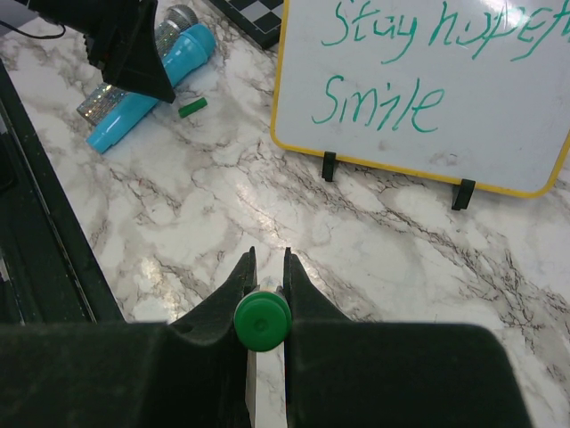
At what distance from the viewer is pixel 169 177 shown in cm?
44.7

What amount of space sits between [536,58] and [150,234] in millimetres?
433

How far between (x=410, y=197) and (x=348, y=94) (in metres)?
0.133

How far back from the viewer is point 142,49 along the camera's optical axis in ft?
1.210

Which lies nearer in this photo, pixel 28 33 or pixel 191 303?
pixel 191 303

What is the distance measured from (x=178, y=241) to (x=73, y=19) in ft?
0.808

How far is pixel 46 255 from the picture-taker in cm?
42.4

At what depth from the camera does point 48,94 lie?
54.7cm

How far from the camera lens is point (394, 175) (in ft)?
1.334

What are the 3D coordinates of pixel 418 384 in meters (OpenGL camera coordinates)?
(0.013, -0.017, -0.035)

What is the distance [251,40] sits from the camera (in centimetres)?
53.6

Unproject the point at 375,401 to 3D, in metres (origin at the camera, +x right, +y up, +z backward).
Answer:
(0.009, -0.018, -0.034)

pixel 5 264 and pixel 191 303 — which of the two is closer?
pixel 191 303

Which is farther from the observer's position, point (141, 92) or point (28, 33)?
point (28, 33)

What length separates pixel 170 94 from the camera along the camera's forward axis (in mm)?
423

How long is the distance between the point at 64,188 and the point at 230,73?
0.279 meters

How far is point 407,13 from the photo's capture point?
334mm
